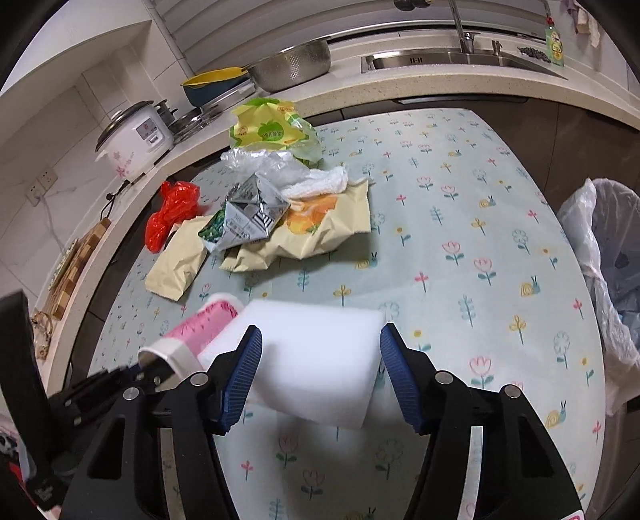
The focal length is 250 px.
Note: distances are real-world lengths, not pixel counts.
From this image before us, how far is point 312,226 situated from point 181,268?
0.181m

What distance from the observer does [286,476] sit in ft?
0.403

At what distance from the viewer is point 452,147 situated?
10.34 inches

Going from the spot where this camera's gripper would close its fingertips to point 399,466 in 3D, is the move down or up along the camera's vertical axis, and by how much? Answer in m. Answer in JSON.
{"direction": "down", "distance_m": 0.081}

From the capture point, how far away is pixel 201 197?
0.448 m

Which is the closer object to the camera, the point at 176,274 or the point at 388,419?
the point at 388,419

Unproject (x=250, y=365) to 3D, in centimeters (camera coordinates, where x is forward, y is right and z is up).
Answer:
(9.4, -2.9, -4.0)

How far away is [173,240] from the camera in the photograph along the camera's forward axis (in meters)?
0.295

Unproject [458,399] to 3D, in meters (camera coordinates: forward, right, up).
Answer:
(0.061, 0.042, -0.040)

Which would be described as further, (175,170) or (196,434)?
(175,170)

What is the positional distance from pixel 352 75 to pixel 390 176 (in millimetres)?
361

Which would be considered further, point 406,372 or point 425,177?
point 425,177

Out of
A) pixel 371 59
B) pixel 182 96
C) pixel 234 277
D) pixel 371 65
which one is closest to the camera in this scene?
pixel 234 277

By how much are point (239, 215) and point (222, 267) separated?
0.052 m

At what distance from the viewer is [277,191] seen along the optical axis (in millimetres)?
214

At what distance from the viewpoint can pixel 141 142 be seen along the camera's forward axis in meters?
0.530

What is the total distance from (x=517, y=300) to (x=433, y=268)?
7.3 cm

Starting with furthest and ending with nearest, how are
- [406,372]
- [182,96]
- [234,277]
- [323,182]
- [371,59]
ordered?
[182,96], [371,59], [234,277], [323,182], [406,372]

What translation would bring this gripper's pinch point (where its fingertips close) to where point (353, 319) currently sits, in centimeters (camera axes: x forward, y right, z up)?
(2.7, 1.9, 0.4)

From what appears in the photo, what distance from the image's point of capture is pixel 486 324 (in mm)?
139

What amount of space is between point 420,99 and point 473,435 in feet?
1.620

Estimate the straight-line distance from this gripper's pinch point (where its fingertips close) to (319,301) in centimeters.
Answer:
7.2

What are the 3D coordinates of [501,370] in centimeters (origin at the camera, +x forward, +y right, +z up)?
(11.7, 11.4, -6.4)

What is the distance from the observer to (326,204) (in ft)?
0.677

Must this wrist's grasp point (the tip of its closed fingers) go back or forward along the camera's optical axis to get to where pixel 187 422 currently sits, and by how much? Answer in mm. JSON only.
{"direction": "back", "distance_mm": 77}

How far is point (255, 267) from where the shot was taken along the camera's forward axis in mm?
214

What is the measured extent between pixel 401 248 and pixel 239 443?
20.6cm
